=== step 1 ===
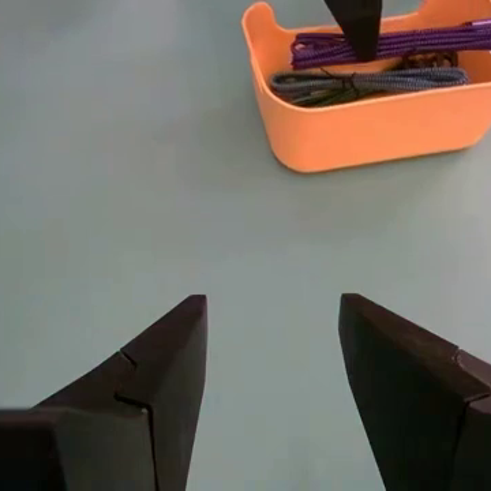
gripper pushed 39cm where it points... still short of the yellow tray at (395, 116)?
Nope
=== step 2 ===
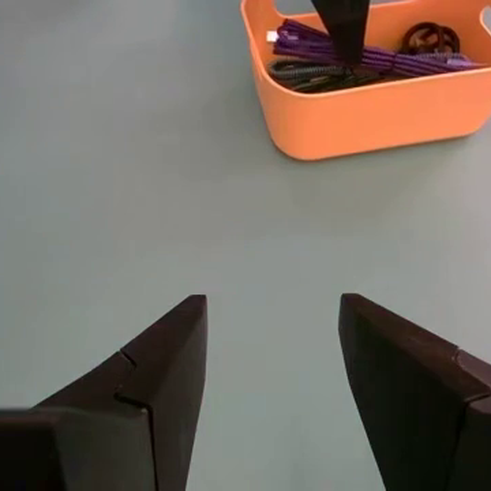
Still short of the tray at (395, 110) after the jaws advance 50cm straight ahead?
Nope
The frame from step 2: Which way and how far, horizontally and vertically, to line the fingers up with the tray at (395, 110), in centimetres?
right 9.7 and up 3.2
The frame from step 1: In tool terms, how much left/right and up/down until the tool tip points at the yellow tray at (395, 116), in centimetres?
right 9.5 and up 2.9
